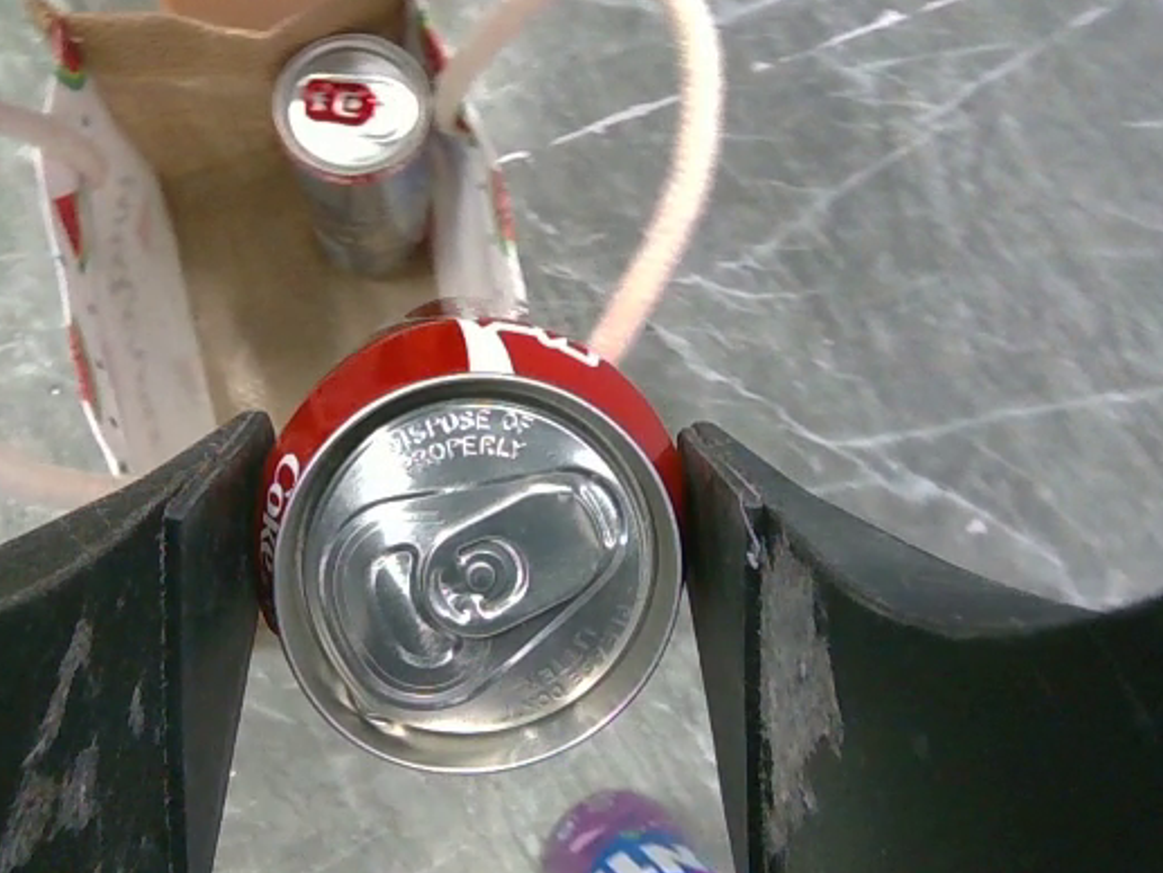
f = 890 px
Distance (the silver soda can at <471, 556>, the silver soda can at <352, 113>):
21 cm
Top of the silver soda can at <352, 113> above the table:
14 cm
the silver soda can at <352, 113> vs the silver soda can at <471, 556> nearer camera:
the silver soda can at <471, 556>
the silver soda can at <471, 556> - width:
6 cm
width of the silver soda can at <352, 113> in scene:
5 cm
